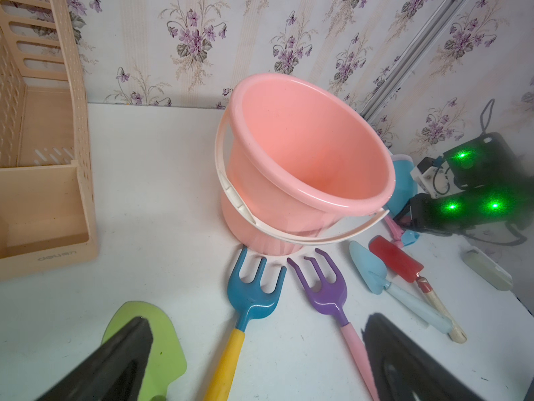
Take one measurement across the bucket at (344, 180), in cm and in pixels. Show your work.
Physical span ≈ 22.1 cm
Edges: (219, 178), (378, 136)
Span in pixels = √((378 - 219)² + (178 - 136)²) = 164 px
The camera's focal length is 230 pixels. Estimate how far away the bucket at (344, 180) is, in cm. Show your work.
Distance = focal length × physical span / span in pixels = 230 × 22.1 / 164 = 31.0 cm
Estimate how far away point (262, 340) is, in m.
0.290
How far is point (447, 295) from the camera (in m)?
0.458
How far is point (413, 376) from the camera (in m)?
0.068
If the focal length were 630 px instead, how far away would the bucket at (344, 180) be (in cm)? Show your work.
Distance = focal length × physical span / span in pixels = 630 × 22.1 / 164 = 84.9 cm
